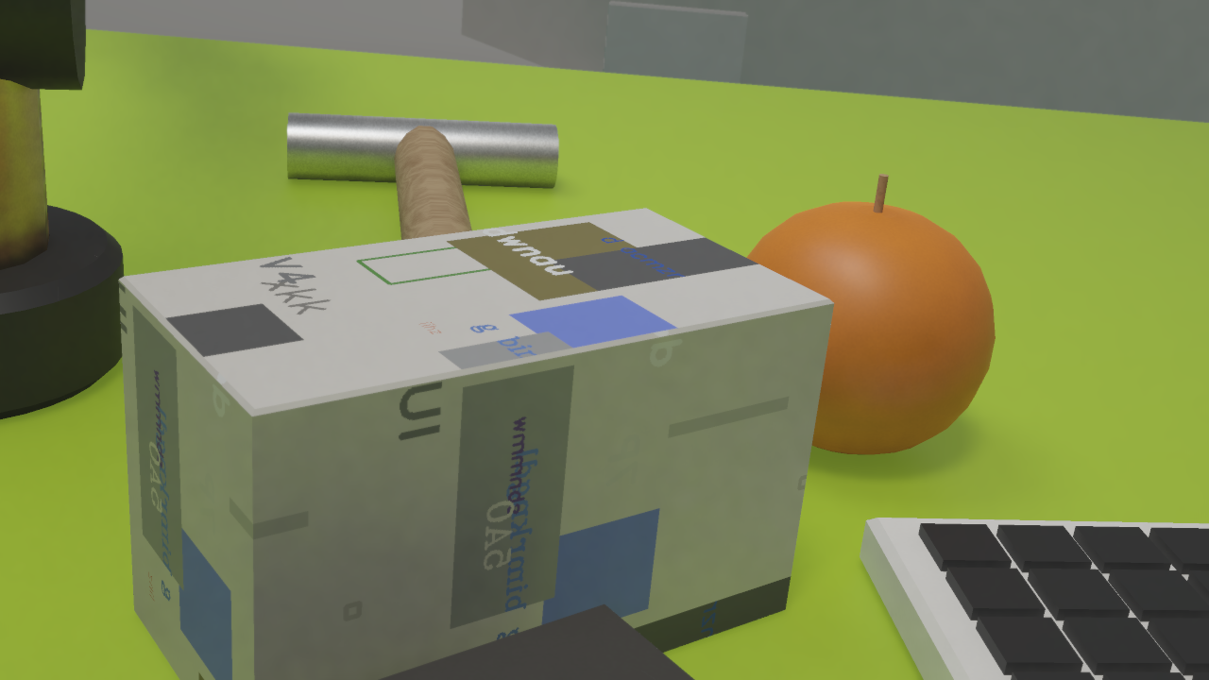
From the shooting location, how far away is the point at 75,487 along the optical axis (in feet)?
1.138

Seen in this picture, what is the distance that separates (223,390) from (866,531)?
168 mm

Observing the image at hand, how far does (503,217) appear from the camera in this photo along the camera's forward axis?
0.568 meters

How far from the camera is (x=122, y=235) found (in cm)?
51.2

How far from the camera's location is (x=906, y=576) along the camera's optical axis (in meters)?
0.317

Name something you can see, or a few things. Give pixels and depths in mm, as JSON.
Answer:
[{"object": "box", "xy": [463, 444], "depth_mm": 251}]

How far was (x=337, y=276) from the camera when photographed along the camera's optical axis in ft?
0.925

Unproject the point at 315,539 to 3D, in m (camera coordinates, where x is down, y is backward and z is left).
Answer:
(0.033, -0.240, 0.049)

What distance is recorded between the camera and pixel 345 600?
24.9 centimetres

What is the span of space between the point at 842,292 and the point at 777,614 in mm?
87

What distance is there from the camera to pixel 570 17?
499.3 cm

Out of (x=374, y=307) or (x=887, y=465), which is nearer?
(x=374, y=307)

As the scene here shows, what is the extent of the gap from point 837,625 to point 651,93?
1.692 ft

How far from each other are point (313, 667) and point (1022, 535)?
0.553ft

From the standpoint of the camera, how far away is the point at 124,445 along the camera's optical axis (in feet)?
1.210

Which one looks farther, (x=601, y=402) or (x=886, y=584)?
(x=886, y=584)

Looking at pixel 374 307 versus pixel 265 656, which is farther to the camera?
pixel 374 307

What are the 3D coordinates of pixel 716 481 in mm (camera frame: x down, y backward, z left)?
(29, -293, -23)
